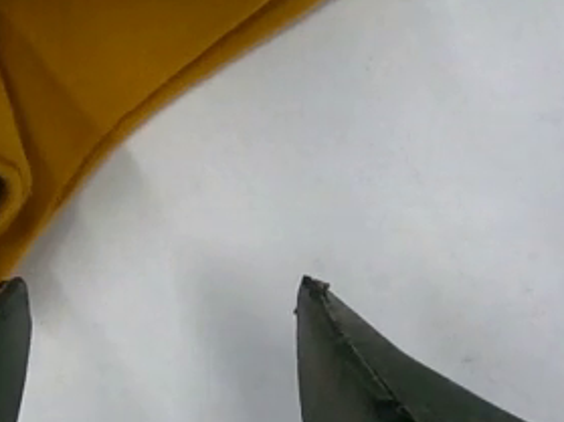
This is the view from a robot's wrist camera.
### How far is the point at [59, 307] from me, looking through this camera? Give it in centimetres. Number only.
21.7

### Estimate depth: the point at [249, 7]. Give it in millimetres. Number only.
205

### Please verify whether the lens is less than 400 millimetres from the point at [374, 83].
Yep.

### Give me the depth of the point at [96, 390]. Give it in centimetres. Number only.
22.1

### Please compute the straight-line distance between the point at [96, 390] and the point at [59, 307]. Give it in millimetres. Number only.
26

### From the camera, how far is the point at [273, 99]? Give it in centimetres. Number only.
21.3

